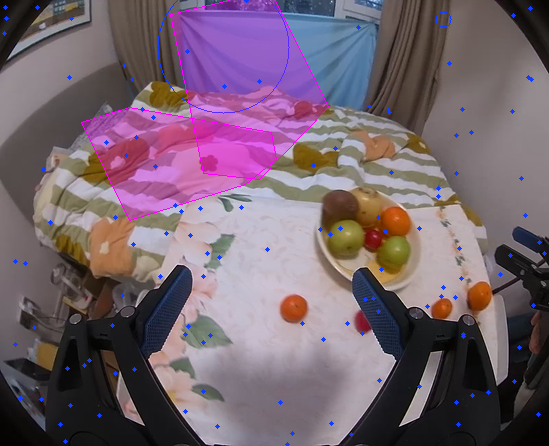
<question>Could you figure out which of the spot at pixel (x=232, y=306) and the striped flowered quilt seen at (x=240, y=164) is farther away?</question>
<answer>striped flowered quilt seen at (x=240, y=164)</answer>
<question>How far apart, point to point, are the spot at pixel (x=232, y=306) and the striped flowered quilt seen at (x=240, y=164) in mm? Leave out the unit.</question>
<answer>540</answer>
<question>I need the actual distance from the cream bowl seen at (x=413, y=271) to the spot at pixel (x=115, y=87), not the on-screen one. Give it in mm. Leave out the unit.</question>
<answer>1702</answer>
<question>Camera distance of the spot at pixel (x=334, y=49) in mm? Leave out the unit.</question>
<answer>1060</answer>
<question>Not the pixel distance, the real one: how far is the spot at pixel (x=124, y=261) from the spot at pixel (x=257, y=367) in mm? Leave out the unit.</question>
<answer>510</answer>
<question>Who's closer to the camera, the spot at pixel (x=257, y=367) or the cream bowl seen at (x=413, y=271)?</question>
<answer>spot at pixel (x=257, y=367)</answer>
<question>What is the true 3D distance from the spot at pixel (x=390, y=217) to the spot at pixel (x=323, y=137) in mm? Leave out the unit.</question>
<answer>655</answer>
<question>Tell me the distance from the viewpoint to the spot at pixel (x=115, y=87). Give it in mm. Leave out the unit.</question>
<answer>937</answer>
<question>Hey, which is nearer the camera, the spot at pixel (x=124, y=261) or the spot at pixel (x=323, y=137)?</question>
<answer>spot at pixel (x=124, y=261)</answer>
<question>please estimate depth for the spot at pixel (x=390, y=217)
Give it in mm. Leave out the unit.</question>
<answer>316</answer>
